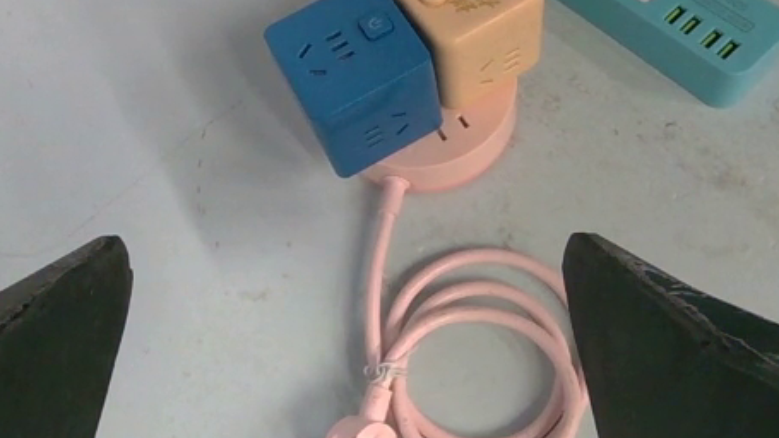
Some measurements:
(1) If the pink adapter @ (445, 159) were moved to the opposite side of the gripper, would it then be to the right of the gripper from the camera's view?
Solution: no
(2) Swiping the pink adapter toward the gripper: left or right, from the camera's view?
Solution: left
